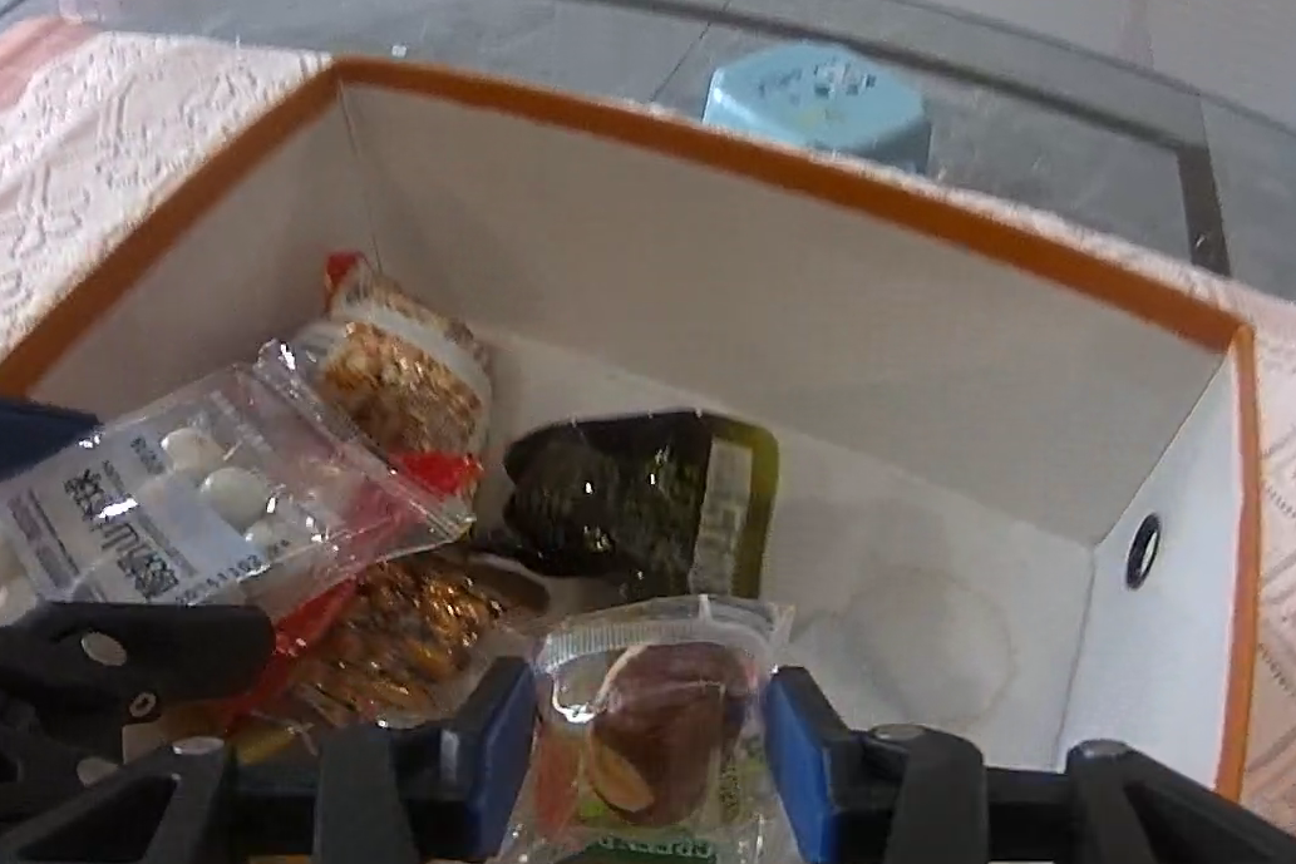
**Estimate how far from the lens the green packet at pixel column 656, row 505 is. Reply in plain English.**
From the viewpoint of this photo, the green packet at pixel column 656, row 505 is 286 millimeters away.

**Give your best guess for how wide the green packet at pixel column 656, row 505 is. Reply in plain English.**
To grasp the green packet at pixel column 656, row 505, the gripper must open about 56 millimeters.

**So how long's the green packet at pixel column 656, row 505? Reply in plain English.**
Physically, the green packet at pixel column 656, row 505 is about 81 millimeters in length.

